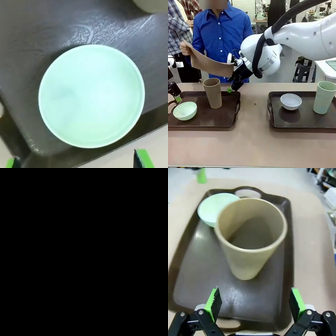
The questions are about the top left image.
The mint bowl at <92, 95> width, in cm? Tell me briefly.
The true width of the mint bowl at <92, 95> is 11.4 cm.
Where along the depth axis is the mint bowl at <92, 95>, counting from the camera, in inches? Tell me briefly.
Relative to the camera, the mint bowl at <92, 95> sits at a depth of 10.4 in.
